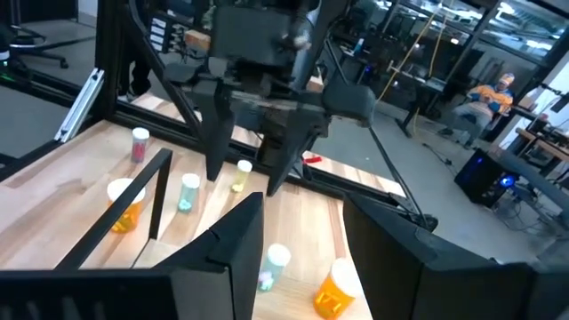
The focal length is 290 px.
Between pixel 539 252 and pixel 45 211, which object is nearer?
pixel 45 211

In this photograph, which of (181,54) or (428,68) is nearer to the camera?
(181,54)

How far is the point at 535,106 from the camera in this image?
3346 mm

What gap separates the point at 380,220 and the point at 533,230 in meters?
3.807

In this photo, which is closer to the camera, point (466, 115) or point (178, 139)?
point (178, 139)

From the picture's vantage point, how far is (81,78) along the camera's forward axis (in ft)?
7.441

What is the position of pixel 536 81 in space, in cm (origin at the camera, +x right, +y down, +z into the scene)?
(341.1, -102.3, 385.5)

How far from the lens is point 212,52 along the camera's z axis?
0.194 meters

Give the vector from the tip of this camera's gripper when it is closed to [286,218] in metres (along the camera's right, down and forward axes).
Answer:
(-0.002, 0.096, 0.441)

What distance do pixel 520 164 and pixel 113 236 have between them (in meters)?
3.791

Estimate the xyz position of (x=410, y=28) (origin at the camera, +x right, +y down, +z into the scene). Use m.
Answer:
(1.609, -1.630, 3.622)

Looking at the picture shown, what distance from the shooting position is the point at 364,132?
3.621 meters

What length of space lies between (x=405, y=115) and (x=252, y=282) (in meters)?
4.466

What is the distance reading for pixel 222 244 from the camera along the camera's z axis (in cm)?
6.7

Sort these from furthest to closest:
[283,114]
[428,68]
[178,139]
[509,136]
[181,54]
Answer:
[428,68]
[509,136]
[181,54]
[178,139]
[283,114]

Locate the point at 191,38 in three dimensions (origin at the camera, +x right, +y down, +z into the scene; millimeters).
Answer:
(-464, -610, 1483)

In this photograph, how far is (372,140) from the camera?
135.88 inches

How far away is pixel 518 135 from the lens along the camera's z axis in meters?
3.208

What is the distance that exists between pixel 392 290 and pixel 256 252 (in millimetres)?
39

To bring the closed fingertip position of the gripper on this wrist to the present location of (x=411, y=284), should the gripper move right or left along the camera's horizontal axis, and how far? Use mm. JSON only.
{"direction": "right", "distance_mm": 18}

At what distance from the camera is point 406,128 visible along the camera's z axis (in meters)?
4.115

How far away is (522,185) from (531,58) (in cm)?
198.7

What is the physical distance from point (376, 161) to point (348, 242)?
3.027 meters

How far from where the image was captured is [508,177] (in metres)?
2.841

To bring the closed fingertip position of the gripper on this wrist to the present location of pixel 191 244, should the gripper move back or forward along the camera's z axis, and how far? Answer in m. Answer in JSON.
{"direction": "back", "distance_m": 0.042}

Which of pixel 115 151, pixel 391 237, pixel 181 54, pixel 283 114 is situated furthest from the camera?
pixel 181 54

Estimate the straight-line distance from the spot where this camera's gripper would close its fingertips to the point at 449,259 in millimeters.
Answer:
54
